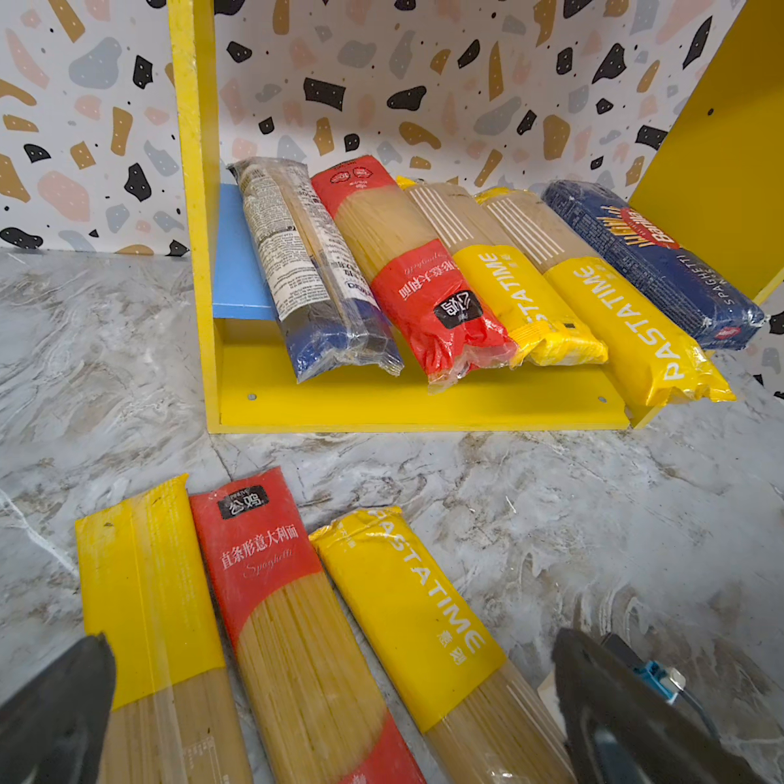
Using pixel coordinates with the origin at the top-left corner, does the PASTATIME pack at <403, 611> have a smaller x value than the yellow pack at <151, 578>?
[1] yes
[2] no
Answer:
[2] no
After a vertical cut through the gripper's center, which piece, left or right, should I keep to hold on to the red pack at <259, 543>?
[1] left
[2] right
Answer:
[1] left
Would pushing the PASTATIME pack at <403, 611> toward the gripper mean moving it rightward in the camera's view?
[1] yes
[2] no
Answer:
[2] no
